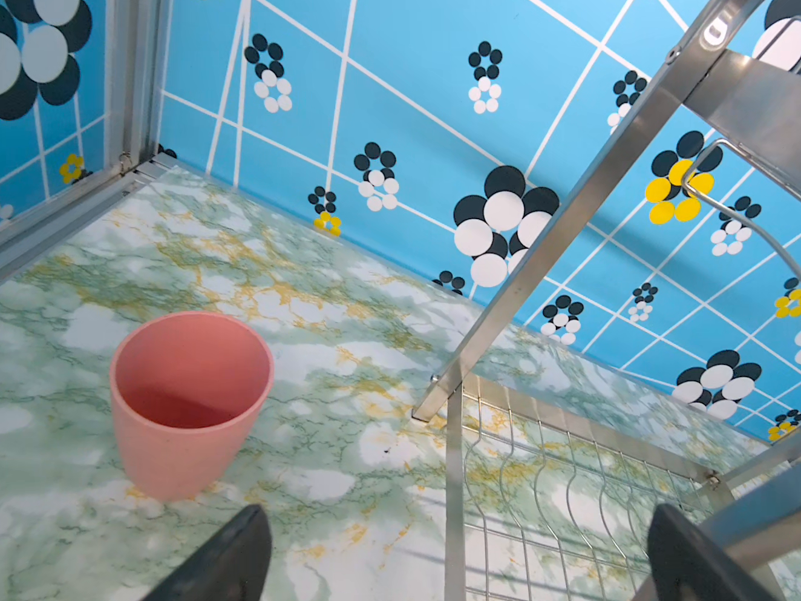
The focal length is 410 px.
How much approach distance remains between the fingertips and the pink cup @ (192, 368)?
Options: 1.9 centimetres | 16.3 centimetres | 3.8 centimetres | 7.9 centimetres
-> 16.3 centimetres
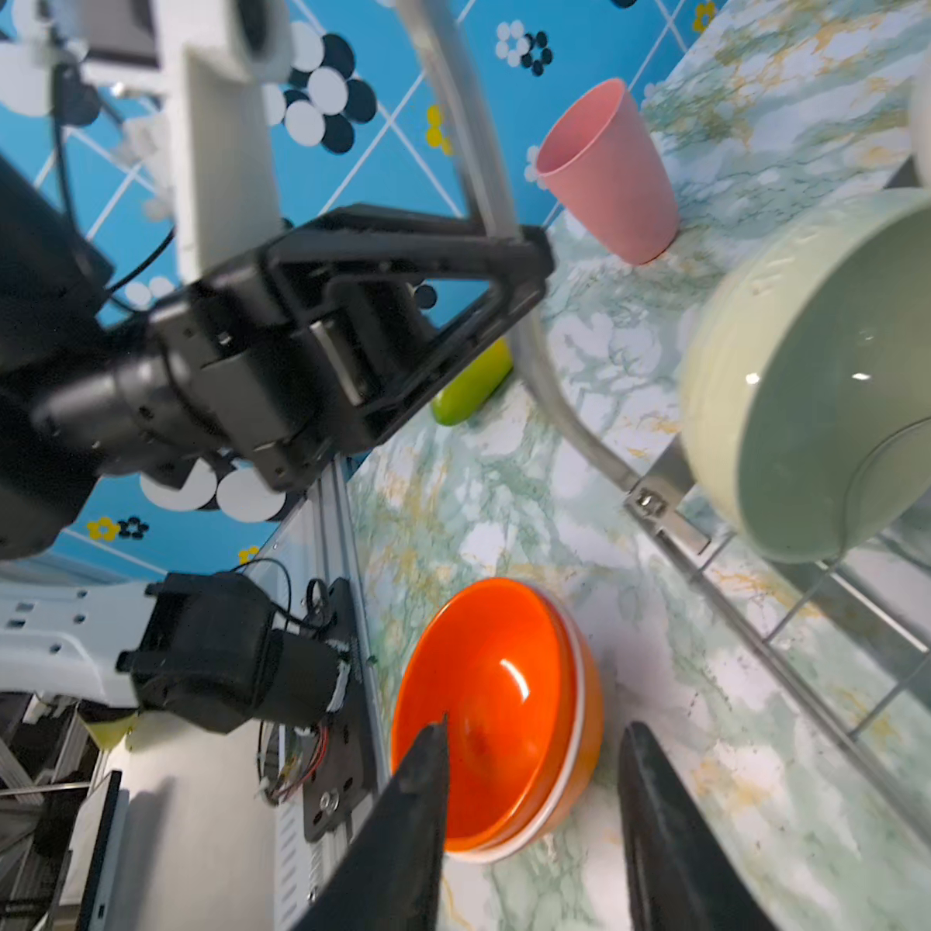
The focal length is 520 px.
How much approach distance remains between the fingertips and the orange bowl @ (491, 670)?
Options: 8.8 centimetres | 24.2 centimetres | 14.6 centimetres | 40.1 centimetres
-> 14.6 centimetres
